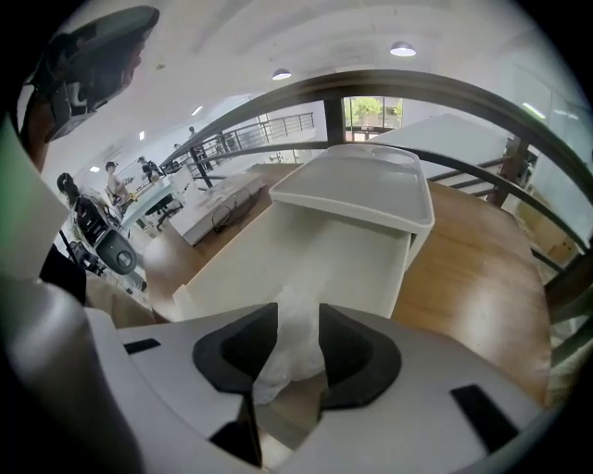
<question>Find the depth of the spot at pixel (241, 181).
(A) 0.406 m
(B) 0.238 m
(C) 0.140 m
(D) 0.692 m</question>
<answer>(A) 0.406 m</answer>
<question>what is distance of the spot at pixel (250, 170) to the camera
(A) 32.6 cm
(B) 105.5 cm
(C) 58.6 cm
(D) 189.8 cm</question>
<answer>(C) 58.6 cm</answer>
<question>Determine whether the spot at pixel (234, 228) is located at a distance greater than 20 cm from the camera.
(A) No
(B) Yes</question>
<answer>(B) Yes</answer>
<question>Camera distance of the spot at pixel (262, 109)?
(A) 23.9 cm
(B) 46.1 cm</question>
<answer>(B) 46.1 cm</answer>
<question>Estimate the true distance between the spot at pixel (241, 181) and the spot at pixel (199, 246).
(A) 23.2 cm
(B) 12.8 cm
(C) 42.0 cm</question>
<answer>(A) 23.2 cm</answer>
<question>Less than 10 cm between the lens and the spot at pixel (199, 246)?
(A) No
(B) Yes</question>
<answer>(A) No</answer>
